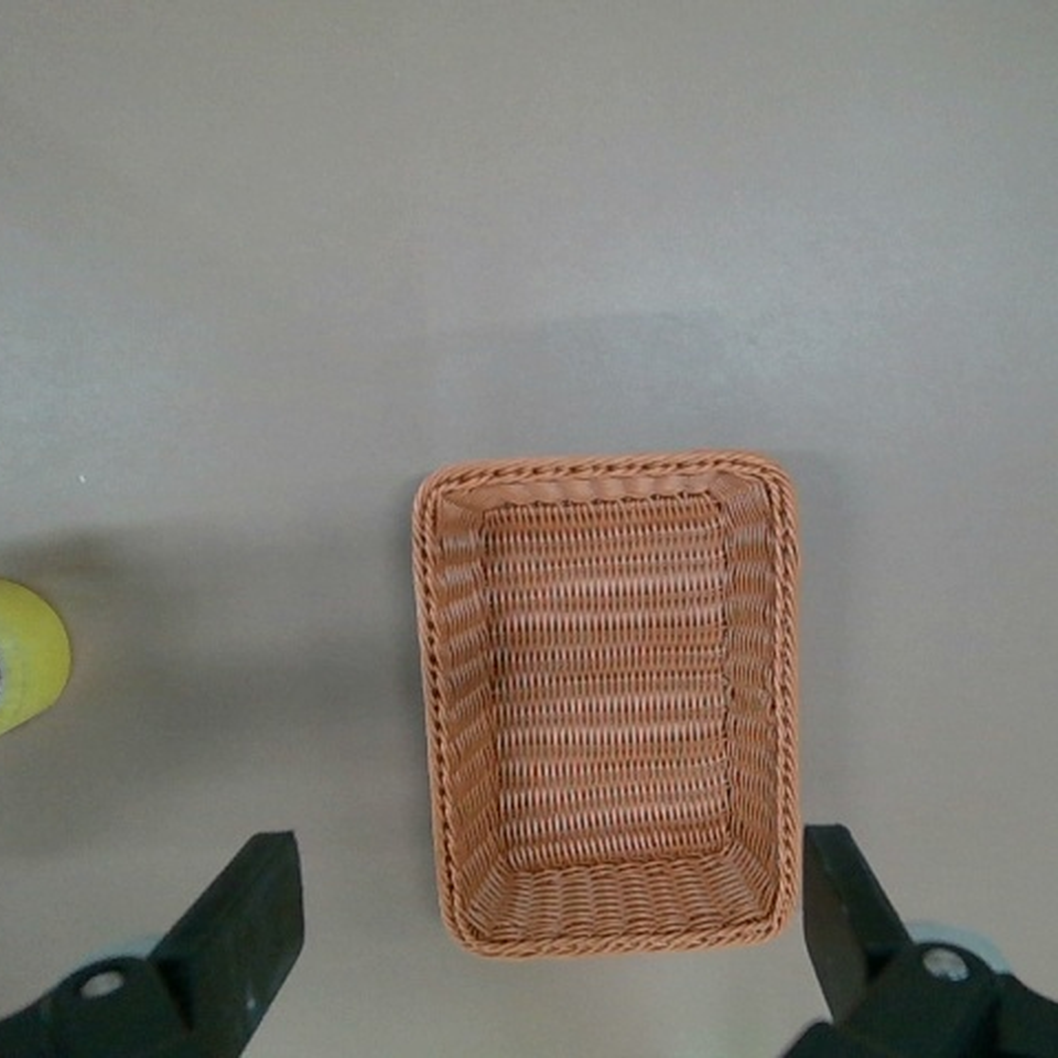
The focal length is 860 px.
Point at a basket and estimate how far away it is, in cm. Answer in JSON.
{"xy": [607, 600], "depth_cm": 60.4}
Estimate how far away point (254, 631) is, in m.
0.61
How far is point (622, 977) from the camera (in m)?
0.65
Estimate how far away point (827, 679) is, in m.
0.62
